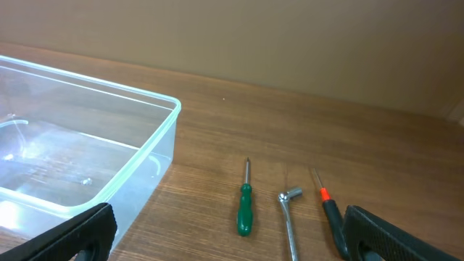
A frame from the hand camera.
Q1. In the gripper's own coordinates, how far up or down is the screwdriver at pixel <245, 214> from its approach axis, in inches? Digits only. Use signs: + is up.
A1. -5.3

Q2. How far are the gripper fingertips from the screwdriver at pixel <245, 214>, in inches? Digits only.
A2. 7.7

